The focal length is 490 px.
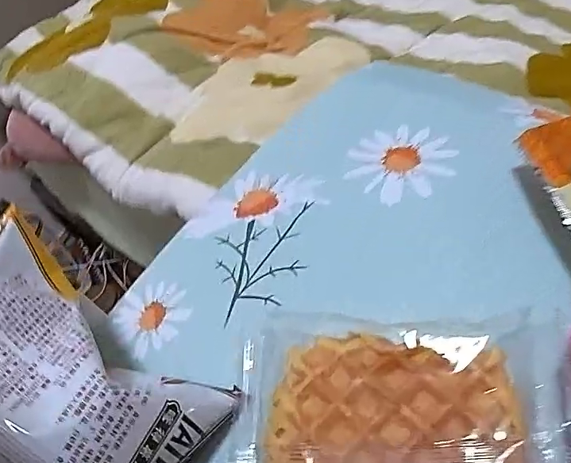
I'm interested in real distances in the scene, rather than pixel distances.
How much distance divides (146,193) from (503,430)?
1.625 feet

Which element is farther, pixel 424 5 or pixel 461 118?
pixel 424 5

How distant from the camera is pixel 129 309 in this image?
0.735 ft

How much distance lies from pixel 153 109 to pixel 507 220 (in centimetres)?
55.1

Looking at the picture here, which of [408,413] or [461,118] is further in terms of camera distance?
[461,118]

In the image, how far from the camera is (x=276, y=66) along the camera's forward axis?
629 mm

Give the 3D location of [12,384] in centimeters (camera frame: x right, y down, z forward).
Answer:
(-8.8, 4.2, 13.2)

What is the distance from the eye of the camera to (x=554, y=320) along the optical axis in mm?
160

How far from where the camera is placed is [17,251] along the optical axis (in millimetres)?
164

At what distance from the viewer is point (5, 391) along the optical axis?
0.130 meters

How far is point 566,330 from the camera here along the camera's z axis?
15.6 cm

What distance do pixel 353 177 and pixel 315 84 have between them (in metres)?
0.380

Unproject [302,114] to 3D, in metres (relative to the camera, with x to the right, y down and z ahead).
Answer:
(0.008, -0.068, 0.279)

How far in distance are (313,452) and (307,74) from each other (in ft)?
1.765

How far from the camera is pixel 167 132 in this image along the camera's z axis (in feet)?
2.022

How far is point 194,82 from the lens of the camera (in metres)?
0.660

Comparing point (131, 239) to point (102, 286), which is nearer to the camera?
point (131, 239)

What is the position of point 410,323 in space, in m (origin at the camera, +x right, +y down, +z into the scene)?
(0.047, 0.034, 0.177)

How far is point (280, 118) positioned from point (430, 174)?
338 mm

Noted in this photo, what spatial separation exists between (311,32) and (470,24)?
23.2 centimetres

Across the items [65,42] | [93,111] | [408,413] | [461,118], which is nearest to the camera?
[408,413]

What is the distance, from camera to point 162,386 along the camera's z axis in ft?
0.501

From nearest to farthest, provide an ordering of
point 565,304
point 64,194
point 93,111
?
point 565,304 < point 93,111 < point 64,194
